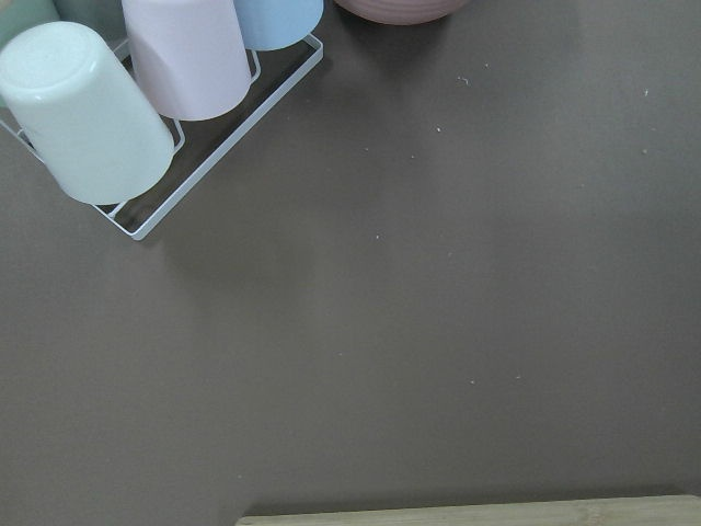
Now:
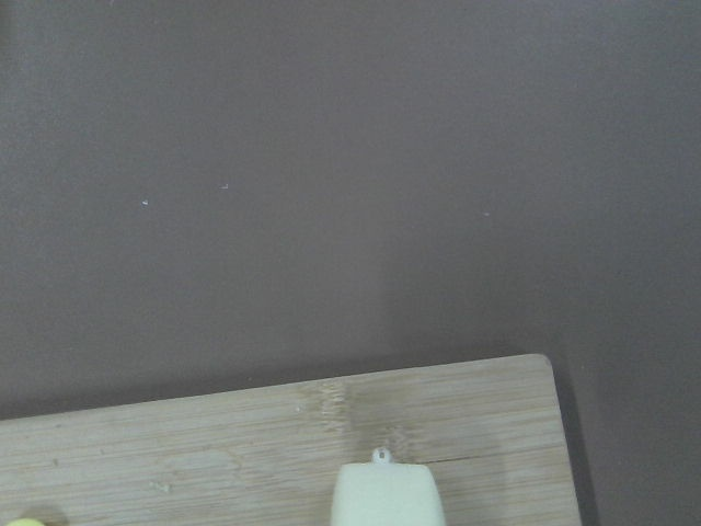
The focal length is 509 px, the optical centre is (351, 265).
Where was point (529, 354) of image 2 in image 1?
[691, 495]
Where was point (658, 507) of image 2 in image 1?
out of view
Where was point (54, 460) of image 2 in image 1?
out of view
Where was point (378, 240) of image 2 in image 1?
[603, 418]
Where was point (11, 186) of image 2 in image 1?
[389, 362]
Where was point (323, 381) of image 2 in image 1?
[587, 503]
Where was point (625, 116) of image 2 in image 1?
out of view
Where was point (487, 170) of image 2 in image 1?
[662, 382]
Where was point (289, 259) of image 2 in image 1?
[553, 424]
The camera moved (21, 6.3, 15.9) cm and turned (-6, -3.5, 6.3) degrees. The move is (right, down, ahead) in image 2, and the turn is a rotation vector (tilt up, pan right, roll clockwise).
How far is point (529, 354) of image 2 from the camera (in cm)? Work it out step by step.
Match in image 1: (691, 495)
Lens distortion: small
Without the rotation = (691, 495) rotated by (6, 3.5, -6.3) degrees = (745, 402)
Shift in x = 745 − 529 = 216 px
Pixels from centre = 745 − 351 = 394 px
Depth = (focal length × move right − pixels from centre × move ahead) ÷ shift = (509 × 21 − 394 × 15.9) ÷ 216 = (10689 − 6264.6) ÷ 216 = 4424.4 ÷ 216 = 20.5 cm
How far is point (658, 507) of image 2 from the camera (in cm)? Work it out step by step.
Match in image 1: out of view, so can't triangulate
Depth ≈ 20.1 cm
